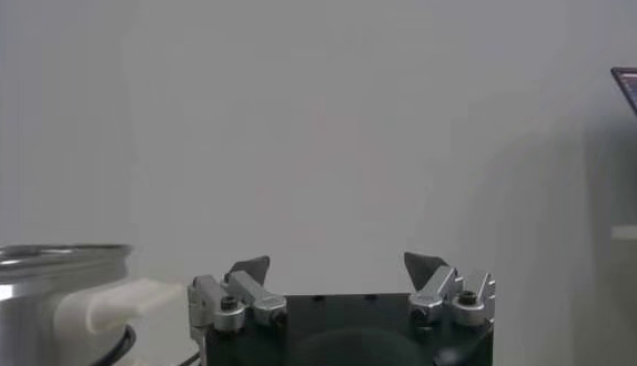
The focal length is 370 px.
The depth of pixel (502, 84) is 62.9 cm.
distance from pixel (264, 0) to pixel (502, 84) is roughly 43.2 cm
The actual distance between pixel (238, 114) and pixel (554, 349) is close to 64.6 cm.
